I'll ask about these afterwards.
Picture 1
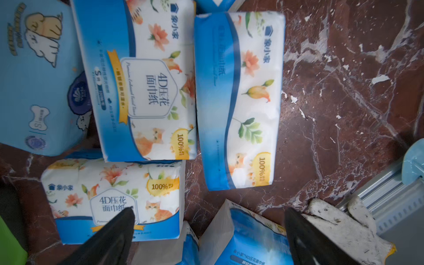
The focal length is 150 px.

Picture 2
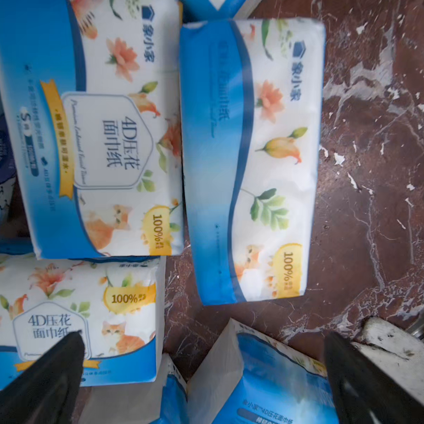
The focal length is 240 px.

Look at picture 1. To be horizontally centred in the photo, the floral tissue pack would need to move right.
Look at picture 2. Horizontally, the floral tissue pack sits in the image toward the left.
